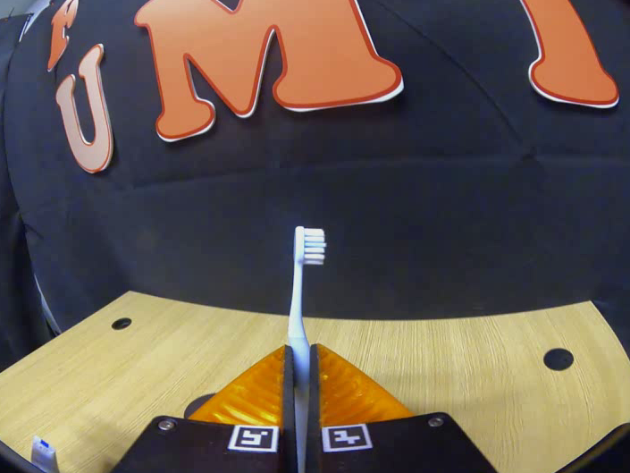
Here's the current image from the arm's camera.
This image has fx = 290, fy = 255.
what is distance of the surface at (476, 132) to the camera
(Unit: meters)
That's 0.261 m.
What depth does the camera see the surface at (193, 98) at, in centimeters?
32.7 cm.
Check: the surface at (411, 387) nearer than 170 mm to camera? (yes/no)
No
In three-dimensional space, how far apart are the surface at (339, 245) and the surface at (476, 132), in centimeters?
I'd say 24.6 cm.
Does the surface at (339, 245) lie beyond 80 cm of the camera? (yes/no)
No
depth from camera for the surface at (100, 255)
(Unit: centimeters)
64.2 cm, roughly.
